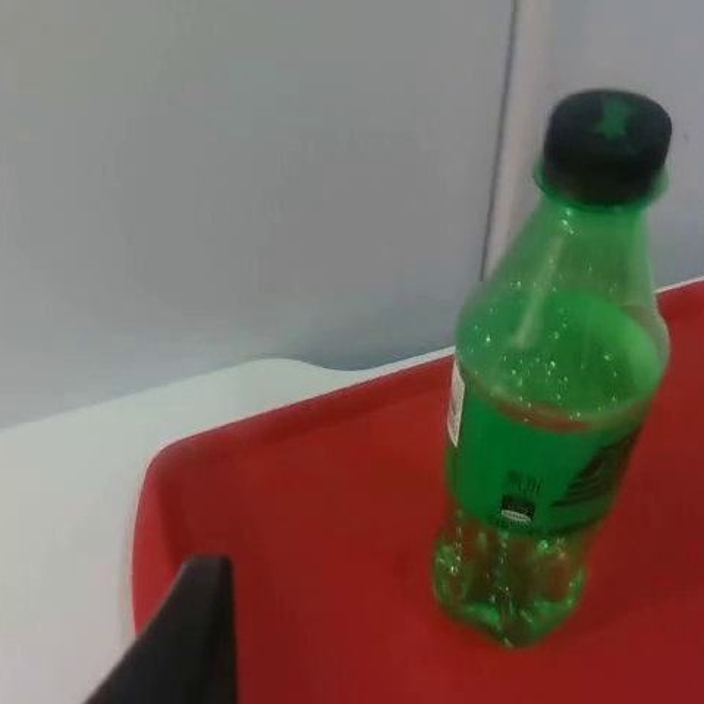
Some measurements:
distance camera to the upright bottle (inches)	10.2
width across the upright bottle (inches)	2.3
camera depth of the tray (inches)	16.8
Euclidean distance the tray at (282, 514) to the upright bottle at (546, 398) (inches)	7.6
